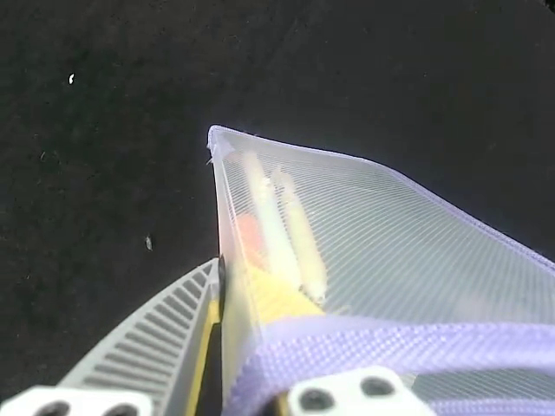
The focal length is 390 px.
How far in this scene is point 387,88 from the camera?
279 millimetres

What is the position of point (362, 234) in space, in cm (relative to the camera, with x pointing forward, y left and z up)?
(21.3, -5.1, -1.7)

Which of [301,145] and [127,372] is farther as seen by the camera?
[301,145]

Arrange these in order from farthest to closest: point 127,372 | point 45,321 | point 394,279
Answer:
1. point 45,321
2. point 394,279
3. point 127,372

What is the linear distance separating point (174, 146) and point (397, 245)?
0.150 meters

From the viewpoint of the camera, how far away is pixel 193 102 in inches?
10.13

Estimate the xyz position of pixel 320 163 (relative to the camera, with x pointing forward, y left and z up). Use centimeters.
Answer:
(25.9, -3.5, 2.6)

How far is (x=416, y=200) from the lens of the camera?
0.253m

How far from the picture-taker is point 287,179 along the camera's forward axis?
235 mm

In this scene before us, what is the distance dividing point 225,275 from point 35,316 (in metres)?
0.177

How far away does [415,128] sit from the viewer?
0.284 m

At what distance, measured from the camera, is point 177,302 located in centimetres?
10.9

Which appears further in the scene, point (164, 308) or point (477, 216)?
point (477, 216)

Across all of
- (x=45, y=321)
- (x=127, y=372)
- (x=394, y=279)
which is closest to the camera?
(x=127, y=372)

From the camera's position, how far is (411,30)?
0.280 m

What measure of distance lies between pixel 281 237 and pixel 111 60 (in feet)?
0.519

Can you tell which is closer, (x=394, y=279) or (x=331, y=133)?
(x=394, y=279)

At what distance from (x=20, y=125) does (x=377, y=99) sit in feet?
0.761

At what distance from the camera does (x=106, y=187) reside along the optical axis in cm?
25.1

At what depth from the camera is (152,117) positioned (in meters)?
0.253

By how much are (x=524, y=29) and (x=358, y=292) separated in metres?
0.254

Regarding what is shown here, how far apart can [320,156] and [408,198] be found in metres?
0.063

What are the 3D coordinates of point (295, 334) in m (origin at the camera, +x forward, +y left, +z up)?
(0.091, -0.006, -0.030)
